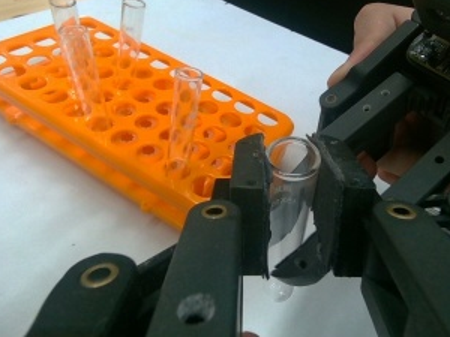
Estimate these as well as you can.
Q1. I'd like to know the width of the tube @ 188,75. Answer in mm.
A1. approx. 14 mm

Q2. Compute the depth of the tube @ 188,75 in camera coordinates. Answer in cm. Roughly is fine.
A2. approx. 17 cm

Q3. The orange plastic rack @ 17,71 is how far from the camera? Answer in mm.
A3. approx. 254 mm

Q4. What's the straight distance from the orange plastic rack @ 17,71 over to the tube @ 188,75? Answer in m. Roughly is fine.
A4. approx. 0.17 m

